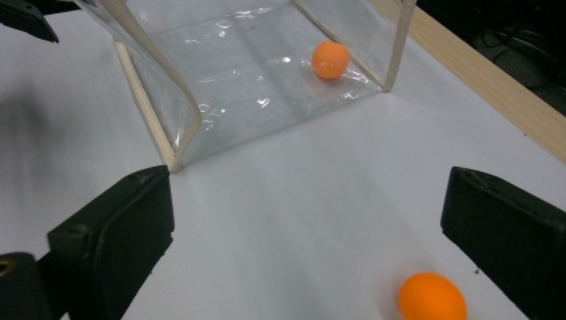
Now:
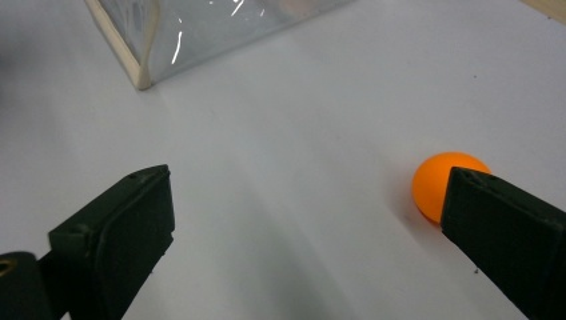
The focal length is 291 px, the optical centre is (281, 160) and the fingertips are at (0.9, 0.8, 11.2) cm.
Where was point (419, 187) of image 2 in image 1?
[406, 300]
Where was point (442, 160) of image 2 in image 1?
[427, 280]
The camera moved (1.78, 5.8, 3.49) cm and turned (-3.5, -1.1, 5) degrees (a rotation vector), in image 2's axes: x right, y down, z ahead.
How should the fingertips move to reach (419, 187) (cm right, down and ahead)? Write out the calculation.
Match in image 1: (406, 300)
Lens distortion: small
Corrected for the turn = (406, 300) rotated by (3.5, 1.1, -5) degrees = (420, 269)
Parallax in y = 269 - 187 = 82 px
Pixels from centre = 269 - 160 = 109 px
Depth = (focal length · move down - pixels from centre · move ahead) / parallax = (291 · 5.8 - 109 · 3.49) / 82 = (1687.8 - 380.41) / 82 = 1307.39 / 82 = 15.9 cm
Right of the camera = (x - centre x) · depth / focal length = (419 - 281) · 15.9 / 291 = 7.5 cm
Down from the camera = (y - centre y) · depth / focal length = (187 - 160) · 15.9 / 291 = 1.5 cm
Offset = (right, down, depth) - fingertips = (7.5, 1.5, 15.9) - (0.9, 0.8, 11.2) = (6.6, 0.7, 4.7) cm
If I closed now, would that point be between the fingertips? no
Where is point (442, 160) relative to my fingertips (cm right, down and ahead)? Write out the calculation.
Match in image 1: (427, 280)
Lens distortion: small
Corrected for the turn = (427, 280) rotated by (3.5, 1.1, -5) degrees = (440, 248)
Parallax in y = 248 - 160 = 88 px
Pixels from centre = 248 - 160 = 88 px
Depth = (focal length · move down - pixels from centre · move ahead) / parallax = (291 · 5.8 - 88 · 3.49) / 88 = (1687.8 - 307.12) / 88 = 1380.68 / 88 = 15.7 cm
Right of the camera = (x - centre x) · depth / focal length = (442 - 281) · 15.7 / 291 = 8.7 cm
Down from the camera = (y - centre y) · depth / focal length = (160 - 160) · 15.7 / 291 = 0.0 cm
Offset = (right, down, depth) - fingertips = (8.7, 0.0, 15.7) - (0.9, 0.8, 11.2) = (7.8, -0.8, 4.5) cm
If I closed now, would that point be between the fingertips? no
